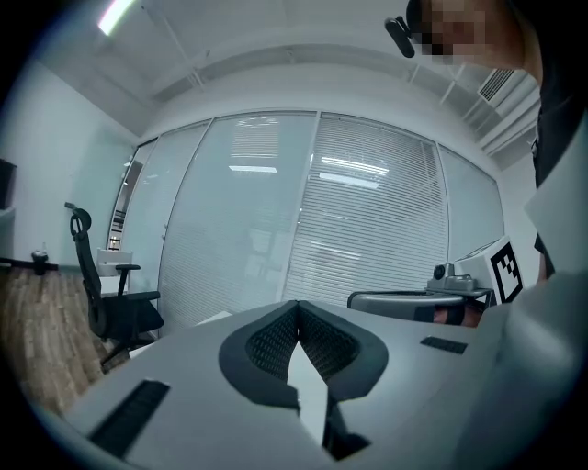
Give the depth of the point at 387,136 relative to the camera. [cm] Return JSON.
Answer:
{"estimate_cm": 84.9}
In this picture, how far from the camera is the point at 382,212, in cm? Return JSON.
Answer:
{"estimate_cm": 76.9}
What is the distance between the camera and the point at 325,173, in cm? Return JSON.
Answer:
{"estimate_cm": 85.2}
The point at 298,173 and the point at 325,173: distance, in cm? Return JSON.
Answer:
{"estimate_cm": 18.1}
